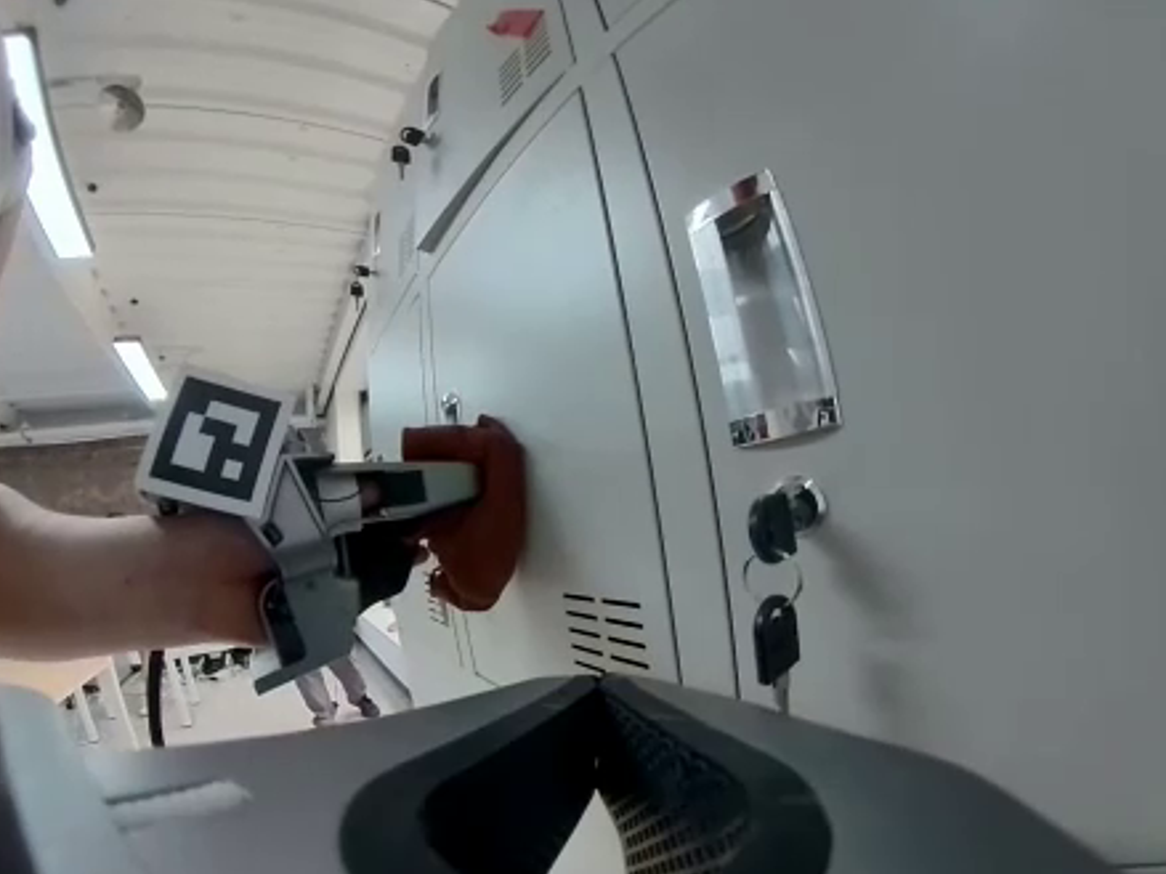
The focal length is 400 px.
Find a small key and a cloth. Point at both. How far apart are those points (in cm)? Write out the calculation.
Small key: at (774, 625), depth ≈ 11.1 cm
Cloth: at (474, 540), depth ≈ 24.8 cm
Difference across the image ≈ 13.2 cm
Depth difference = 24.8 − 11.1 = 13.7 cm
Total distance = √(difference across the image² + depth difference²) = √(13.2² + 13.7²) = 19.0 cm
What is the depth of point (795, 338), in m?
0.132
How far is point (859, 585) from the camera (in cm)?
12.1
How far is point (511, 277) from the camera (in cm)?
26.6
